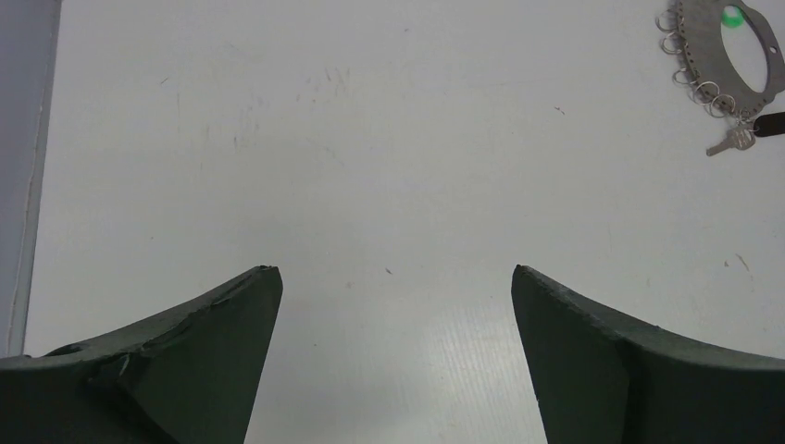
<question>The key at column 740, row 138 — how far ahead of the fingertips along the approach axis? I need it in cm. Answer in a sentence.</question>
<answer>Counting only the direction the gripper points, the key at column 740, row 138 is ahead of the jaw tips by 22.2 cm.</answer>
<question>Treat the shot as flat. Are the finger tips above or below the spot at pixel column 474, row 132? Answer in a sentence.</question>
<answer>In the shot, the finger tips are below the spot at pixel column 474, row 132.</answer>
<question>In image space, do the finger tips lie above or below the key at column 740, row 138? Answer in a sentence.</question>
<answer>The finger tips appear below the key at column 740, row 138 in the image.</answer>
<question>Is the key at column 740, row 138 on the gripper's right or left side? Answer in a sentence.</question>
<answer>Relative to the gripper, the key at column 740, row 138 is on the right.</answer>
